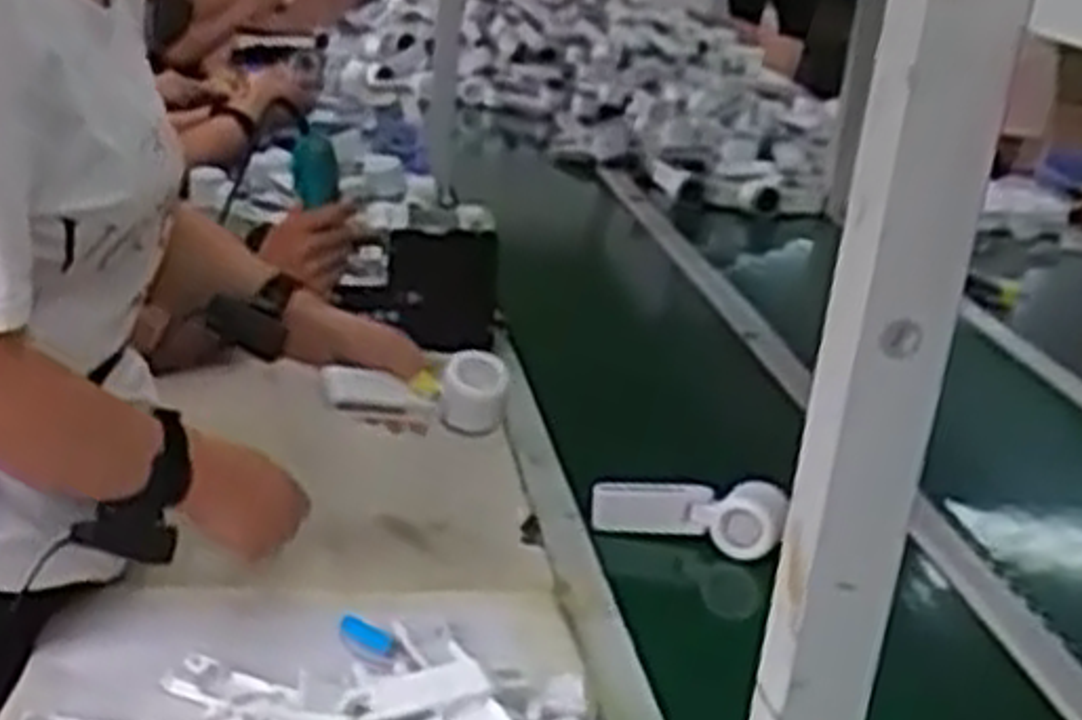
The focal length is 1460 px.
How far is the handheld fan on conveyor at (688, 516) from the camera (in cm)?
127.4
